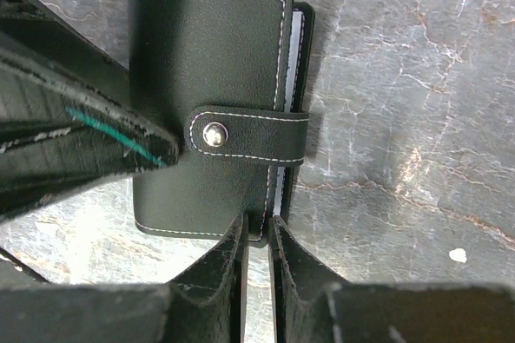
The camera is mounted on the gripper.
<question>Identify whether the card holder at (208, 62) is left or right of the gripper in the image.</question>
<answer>left</answer>
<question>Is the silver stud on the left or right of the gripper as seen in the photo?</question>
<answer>left</answer>
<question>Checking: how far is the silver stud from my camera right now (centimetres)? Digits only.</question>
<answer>13.2</answer>
